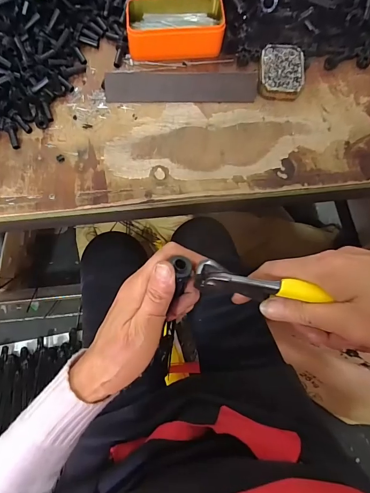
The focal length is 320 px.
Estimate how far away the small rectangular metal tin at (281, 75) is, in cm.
47.6
